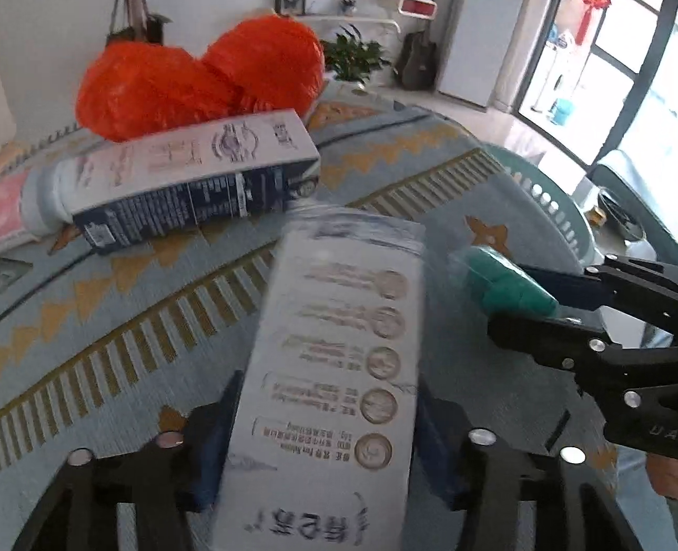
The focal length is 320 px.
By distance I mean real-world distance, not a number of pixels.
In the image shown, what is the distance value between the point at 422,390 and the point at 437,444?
0.068 ft

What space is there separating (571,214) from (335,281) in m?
0.496

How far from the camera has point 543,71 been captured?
7.308 feet

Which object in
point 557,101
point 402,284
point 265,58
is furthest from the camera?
point 557,101

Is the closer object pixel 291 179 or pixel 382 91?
pixel 291 179

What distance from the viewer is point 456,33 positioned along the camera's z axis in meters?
1.790

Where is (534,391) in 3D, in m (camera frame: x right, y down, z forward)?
(0.079, 0.045, 0.106)

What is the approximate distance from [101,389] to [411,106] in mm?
270

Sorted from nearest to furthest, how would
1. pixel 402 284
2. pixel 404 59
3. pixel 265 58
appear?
pixel 402 284
pixel 265 58
pixel 404 59

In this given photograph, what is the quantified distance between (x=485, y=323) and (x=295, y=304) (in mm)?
79

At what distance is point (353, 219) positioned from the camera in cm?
10.8

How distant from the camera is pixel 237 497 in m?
0.062

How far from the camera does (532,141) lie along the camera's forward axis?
7.051 feet

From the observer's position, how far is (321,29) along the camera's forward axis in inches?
59.40

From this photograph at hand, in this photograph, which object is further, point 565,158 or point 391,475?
point 565,158

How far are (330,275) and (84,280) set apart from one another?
0.352 feet

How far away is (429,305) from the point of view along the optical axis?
0.124 metres

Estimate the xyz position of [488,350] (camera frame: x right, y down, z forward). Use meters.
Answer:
(0.059, 0.029, 0.115)

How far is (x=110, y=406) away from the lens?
82 mm

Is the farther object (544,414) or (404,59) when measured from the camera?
(404,59)

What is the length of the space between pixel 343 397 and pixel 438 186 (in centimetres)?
13.5

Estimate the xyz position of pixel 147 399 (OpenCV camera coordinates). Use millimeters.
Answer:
(-62, 39, 86)

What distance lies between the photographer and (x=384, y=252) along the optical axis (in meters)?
0.103
